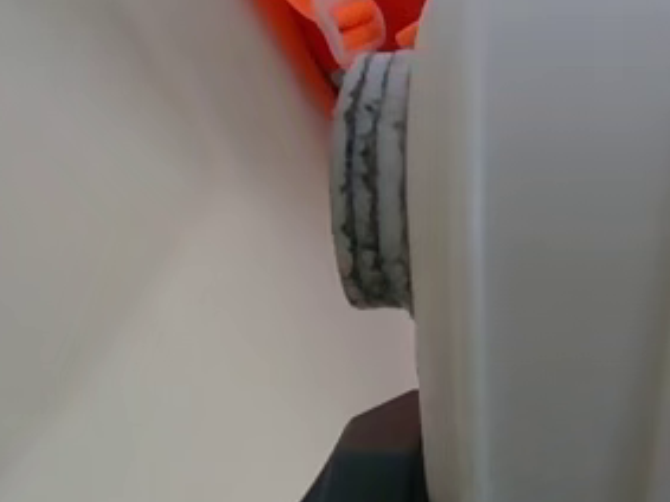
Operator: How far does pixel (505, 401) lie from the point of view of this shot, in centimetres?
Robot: 5.8 cm.
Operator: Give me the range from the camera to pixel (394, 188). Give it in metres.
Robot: 0.066 m.
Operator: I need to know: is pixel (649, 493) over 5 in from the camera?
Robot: No.
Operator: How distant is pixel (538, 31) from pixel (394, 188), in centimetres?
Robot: 1.5 cm.
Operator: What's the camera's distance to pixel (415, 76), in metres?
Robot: 0.062 m.
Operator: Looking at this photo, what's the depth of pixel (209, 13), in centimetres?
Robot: 38.2 cm.
